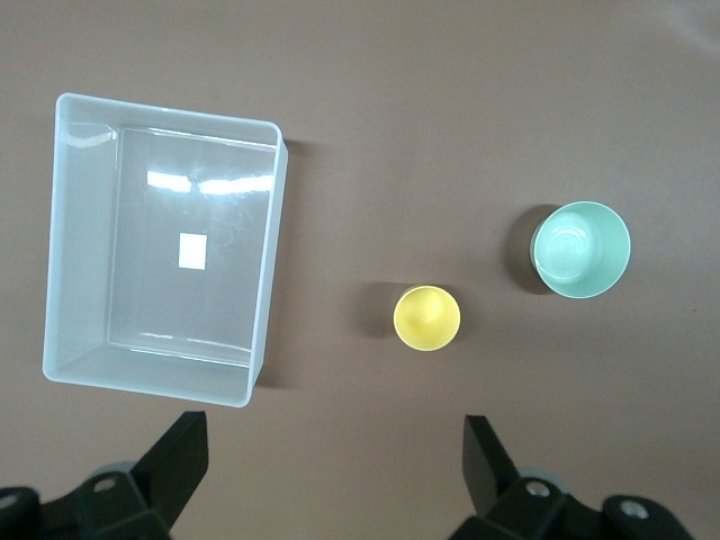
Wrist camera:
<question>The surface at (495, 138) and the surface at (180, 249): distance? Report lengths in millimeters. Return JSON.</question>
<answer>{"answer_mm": 437}</answer>
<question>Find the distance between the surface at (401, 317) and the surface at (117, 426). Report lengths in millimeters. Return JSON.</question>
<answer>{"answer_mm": 427}</answer>
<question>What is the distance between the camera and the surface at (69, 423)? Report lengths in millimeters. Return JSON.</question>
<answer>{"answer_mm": 606}</answer>
